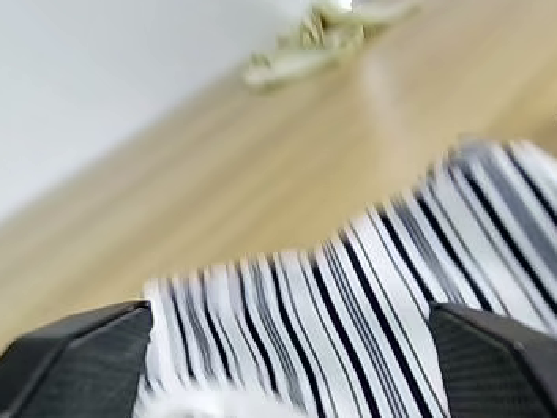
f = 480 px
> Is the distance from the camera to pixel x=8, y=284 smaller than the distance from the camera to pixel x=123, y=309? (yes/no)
No
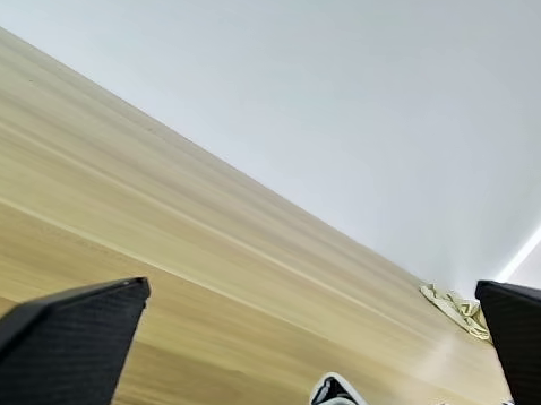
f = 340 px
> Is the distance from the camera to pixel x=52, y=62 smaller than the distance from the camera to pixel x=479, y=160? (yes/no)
Yes
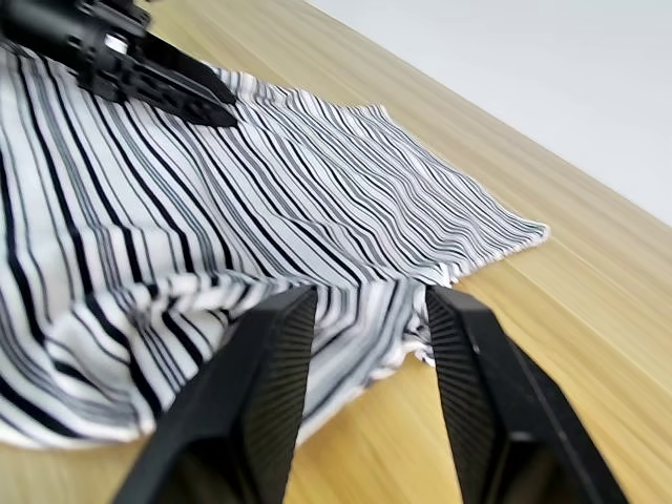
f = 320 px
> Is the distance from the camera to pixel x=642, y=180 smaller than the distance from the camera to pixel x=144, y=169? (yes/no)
No
